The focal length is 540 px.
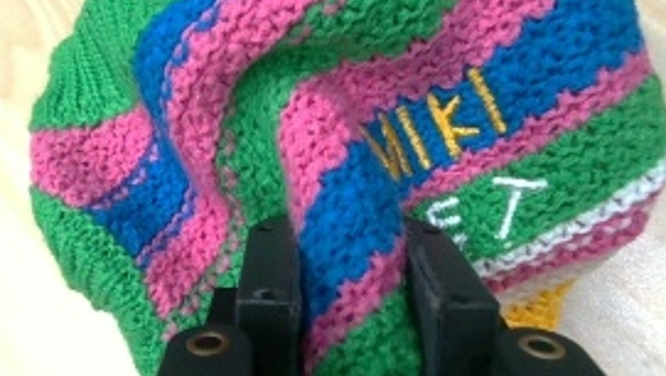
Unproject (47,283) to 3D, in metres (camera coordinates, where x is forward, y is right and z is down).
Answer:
(0.165, -0.093, 0.031)

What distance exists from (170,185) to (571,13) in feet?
0.249

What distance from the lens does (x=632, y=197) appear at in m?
0.088

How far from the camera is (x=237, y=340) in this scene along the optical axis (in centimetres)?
6.6

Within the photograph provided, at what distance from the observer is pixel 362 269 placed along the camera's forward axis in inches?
3.03

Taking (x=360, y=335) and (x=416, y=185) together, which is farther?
(x=416, y=185)

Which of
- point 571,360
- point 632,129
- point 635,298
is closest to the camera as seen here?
point 571,360

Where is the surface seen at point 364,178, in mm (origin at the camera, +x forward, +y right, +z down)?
(82, 5, -1)

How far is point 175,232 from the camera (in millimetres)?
103

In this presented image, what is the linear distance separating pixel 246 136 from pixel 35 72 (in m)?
0.145

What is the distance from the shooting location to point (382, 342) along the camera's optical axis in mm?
73

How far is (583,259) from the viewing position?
9.1 centimetres

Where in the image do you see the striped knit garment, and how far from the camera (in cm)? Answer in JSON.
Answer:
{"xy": [347, 156], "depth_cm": 8.3}

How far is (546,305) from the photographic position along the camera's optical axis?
0.101 m

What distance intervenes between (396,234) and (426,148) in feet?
0.067

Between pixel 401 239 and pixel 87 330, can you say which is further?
pixel 87 330

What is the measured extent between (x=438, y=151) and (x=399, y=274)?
2.6cm

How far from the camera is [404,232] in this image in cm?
8.5
